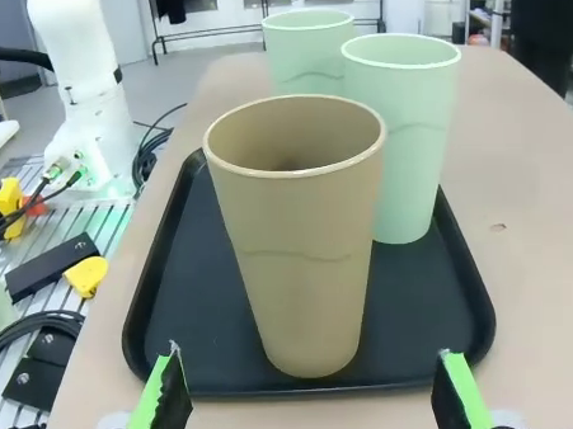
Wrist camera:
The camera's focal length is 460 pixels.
[request] Between the spot at pixel 336,107 and the spot at pixel 287,104, what's the distance in cm? A rough figure will do.
[reply] About 3 cm.
[request] Between the spot at pixel 350,107 and the spot at pixel 174,38, what's the distance in cm? A rough figure will do.
[reply] About 416 cm.
[request] Between the spot at pixel 555,217 and the spot at pixel 102,76, what's the distance in cm? A rough figure will do.
[reply] About 68 cm.
[request] Compare the depth of the spot at pixel 102,76 and the spot at pixel 174,38; which is closer to the camera?
[reply] The spot at pixel 102,76.
[request] Tell which is farther away: the spot at pixel 145,243 or the spot at pixel 350,107.
[reply] The spot at pixel 145,243.
[request] What's the depth to the spot at pixel 555,217 in cm? A rough figure will do.
[reply] About 39 cm.
[request] Depth reading at the spot at pixel 287,104 in cm? A rough figure will do.
[reply] About 25 cm.
